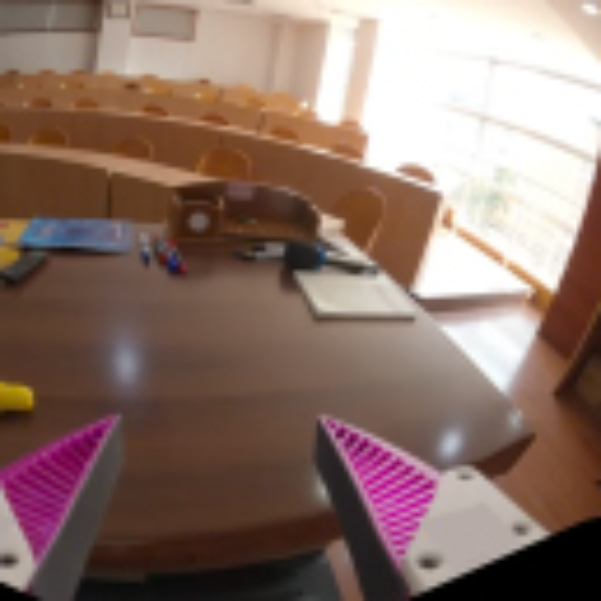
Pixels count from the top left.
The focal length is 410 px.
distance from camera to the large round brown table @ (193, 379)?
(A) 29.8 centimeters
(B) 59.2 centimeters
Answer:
B
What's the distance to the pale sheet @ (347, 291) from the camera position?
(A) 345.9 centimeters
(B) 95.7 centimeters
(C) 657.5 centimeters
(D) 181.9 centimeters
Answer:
B
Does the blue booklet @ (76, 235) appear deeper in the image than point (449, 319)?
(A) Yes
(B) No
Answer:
B
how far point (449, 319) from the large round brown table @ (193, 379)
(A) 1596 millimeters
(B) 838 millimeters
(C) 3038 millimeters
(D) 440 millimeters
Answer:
C
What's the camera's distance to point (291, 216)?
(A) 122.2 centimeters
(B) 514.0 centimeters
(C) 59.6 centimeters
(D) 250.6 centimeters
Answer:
A
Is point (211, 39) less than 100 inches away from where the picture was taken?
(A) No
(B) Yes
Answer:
A
